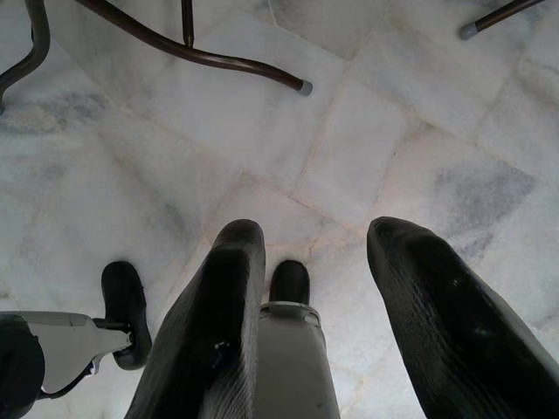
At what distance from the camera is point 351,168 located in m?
0.664

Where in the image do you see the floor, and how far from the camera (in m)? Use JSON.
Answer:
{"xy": [419, 114], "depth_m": 0.672}

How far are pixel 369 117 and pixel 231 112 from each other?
26.5cm

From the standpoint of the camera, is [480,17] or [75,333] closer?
[75,333]

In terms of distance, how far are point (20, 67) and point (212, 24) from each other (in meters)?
0.348

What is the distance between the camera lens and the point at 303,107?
0.681 m

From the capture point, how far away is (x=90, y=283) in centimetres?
66.4

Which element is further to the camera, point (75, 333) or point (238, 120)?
point (238, 120)

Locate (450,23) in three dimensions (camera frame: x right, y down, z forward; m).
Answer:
(0.336, -0.363, 0.694)

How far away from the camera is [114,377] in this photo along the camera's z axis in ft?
2.119

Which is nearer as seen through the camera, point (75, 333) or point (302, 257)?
point (75, 333)

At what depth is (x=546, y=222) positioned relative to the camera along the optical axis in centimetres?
64.4

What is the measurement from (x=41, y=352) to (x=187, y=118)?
1.529 feet

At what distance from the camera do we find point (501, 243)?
0.644 m

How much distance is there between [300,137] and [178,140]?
0.236 meters

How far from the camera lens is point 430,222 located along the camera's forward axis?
2.136ft

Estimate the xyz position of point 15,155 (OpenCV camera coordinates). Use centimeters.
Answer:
(-52.5, -10.2, 69.9)

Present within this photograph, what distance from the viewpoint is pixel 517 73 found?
2.227 ft
